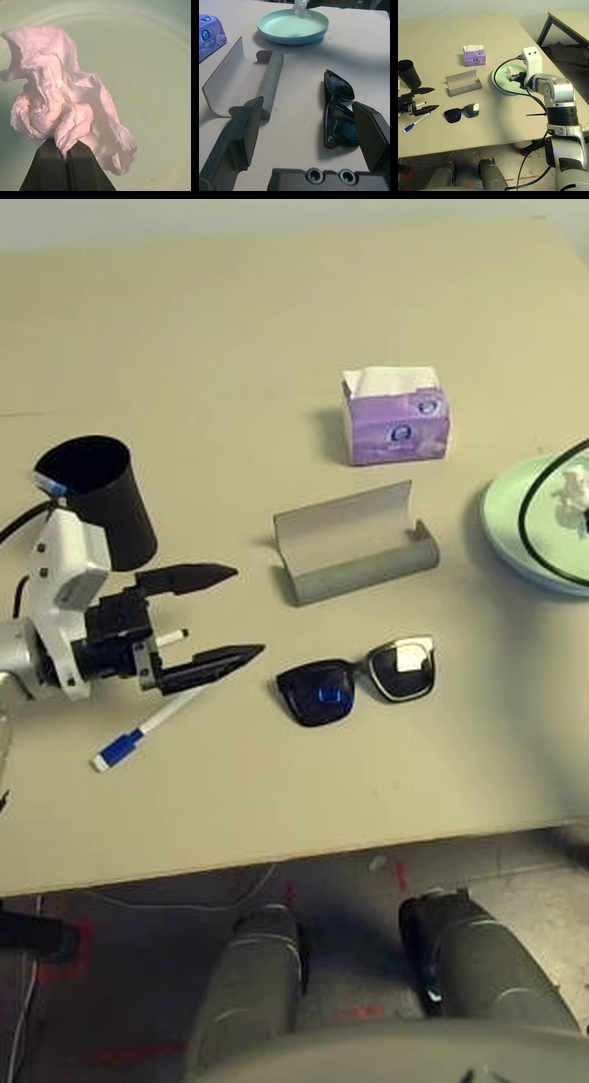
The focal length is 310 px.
- the crumpled white tissue at (x=59, y=101) camera range: 12cm
- the spot at (x=44, y=73) camera range: 12cm
- the spot at (x=182, y=161) camera range: 20cm
- the spot at (x=33, y=183) camera range: 9cm
